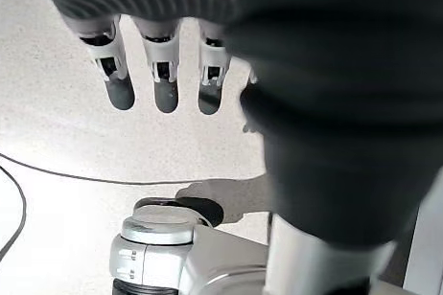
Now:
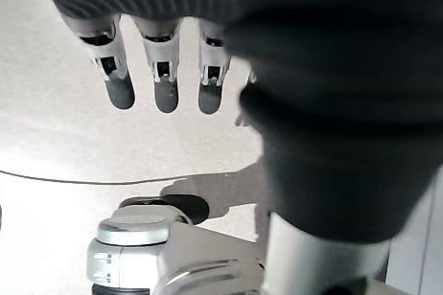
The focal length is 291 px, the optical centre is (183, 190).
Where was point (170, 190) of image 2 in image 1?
[185, 192]
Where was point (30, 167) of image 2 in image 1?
[51, 161]
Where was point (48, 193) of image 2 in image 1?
[67, 188]
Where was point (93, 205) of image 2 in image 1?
[111, 203]
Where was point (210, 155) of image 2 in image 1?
[228, 160]
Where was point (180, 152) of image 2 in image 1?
[198, 156]
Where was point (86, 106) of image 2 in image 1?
[110, 106]
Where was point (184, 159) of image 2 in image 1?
[202, 163]
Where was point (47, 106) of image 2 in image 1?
[72, 104]
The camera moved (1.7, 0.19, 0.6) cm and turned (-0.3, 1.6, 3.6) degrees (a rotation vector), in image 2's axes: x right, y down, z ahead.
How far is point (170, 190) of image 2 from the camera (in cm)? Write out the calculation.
In image 1: (185, 192)
Lens distortion: small
With the camera's turn undone = (185, 192) rotated by (0.3, -1.6, -3.6) degrees = (177, 191)
Disparity in x = 177 − 170 = 7 px, too small to triangulate
Depth by eye ≈ 63.5 cm
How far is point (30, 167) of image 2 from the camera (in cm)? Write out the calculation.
In image 1: (51, 161)
Lens distortion: small
With the camera's turn undone = (51, 161) rotated by (0.3, -1.6, -3.6) degrees = (39, 168)
Disparity in x = 39 − 30 = 9 px, too small to triangulate
Depth by eye ≈ 59.0 cm
